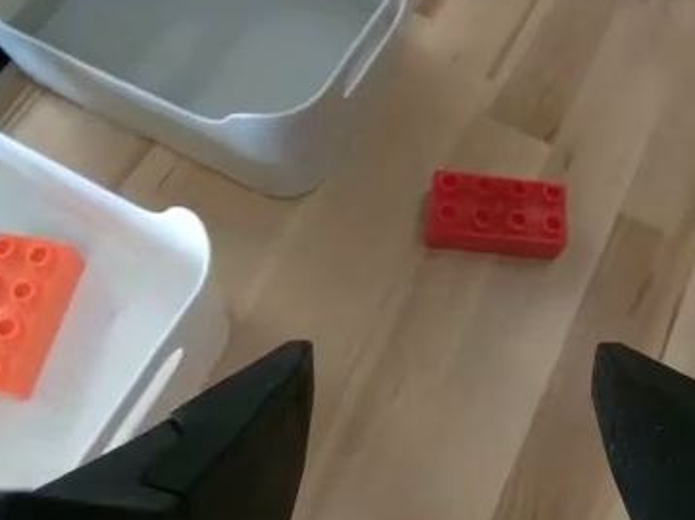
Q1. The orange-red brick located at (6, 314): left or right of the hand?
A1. left

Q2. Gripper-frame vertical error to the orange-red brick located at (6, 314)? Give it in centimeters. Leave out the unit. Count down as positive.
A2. 4.7

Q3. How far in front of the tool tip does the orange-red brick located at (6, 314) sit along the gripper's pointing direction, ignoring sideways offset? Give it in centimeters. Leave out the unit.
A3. 12.7

